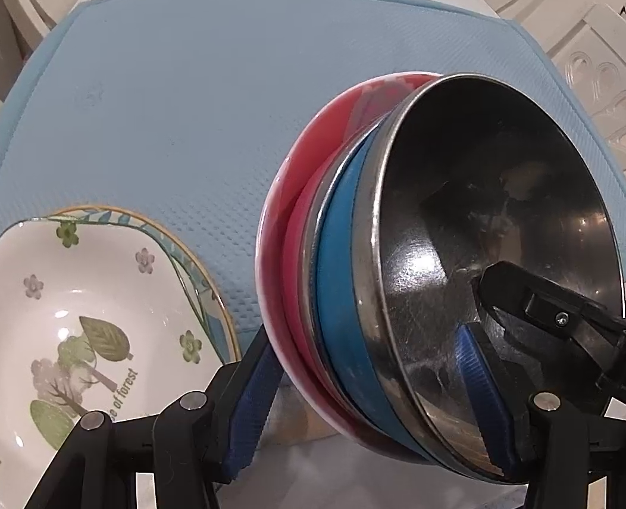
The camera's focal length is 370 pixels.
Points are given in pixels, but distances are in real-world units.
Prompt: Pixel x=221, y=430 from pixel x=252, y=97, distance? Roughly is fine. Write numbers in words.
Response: Twenty-eight centimetres

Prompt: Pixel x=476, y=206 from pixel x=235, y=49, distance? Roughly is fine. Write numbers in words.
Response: Thirty centimetres

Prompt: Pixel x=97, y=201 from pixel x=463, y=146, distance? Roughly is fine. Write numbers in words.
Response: Twenty-four centimetres

